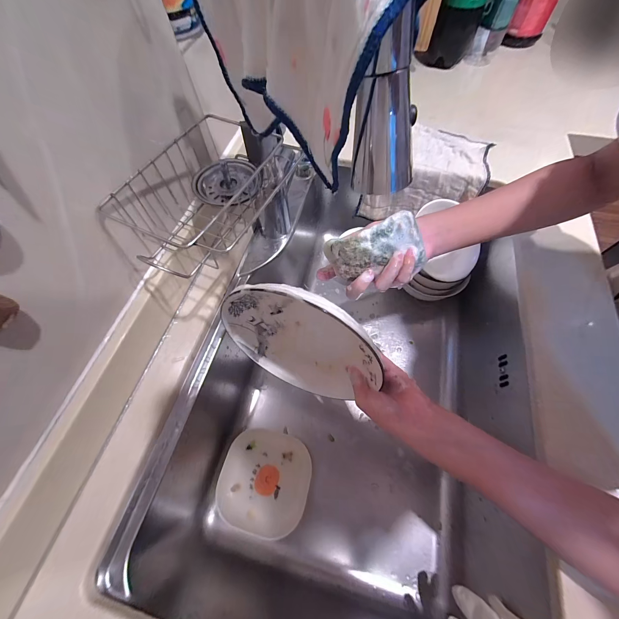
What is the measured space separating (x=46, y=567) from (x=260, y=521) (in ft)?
0.825

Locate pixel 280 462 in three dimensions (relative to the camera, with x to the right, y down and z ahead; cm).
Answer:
(-5.0, 26.3, 45.3)

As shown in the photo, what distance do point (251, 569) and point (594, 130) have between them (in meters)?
0.953

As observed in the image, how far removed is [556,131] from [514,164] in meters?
0.124

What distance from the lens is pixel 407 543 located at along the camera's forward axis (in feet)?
1.319

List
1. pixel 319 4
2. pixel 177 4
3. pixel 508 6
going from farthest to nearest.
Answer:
pixel 508 6, pixel 177 4, pixel 319 4

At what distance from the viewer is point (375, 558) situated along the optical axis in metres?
0.394

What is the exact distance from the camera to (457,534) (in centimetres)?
38.5

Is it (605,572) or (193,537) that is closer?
(605,572)

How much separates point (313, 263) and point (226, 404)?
357 millimetres

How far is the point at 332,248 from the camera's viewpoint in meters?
0.282

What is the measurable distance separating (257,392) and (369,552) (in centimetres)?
30.2

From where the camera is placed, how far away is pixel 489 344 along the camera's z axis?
470 mm

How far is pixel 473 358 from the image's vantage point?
0.476 metres

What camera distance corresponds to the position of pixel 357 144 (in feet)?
0.562

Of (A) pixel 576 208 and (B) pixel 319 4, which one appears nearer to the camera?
(B) pixel 319 4

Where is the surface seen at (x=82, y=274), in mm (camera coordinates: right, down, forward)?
(-222, -34, 258)

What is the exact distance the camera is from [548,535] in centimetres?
22.8

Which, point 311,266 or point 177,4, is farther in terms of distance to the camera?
point 311,266

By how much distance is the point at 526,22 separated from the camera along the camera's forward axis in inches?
24.35

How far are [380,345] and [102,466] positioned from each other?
470 mm

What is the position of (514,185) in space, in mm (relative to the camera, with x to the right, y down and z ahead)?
(256, -154, 330)

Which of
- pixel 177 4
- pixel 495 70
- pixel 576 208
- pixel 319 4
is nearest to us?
pixel 319 4
